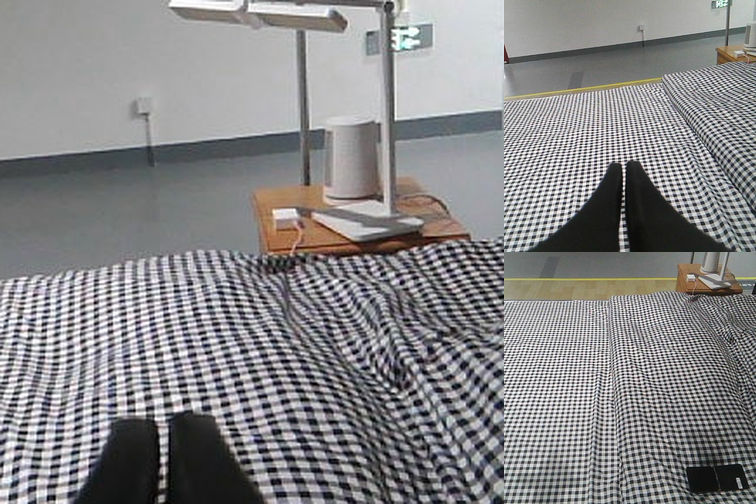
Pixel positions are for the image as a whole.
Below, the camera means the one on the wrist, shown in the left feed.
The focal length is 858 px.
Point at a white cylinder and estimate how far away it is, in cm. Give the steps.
Pixel: (351, 159)
Opposite edges: (353, 118), (353, 198)
Apparent size = 198 - 118 = 80 px
Physical size ≈ 17.8 cm
Depth = focal length * physical size / apparent size = 858 * 17.8 / 80 = 190.9 cm
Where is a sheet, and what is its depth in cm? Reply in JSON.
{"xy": [334, 379], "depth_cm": 100.3}
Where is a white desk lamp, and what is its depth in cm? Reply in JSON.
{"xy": [299, 16], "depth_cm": 136.8}
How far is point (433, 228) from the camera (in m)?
1.730
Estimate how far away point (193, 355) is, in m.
1.080
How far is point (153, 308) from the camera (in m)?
1.248
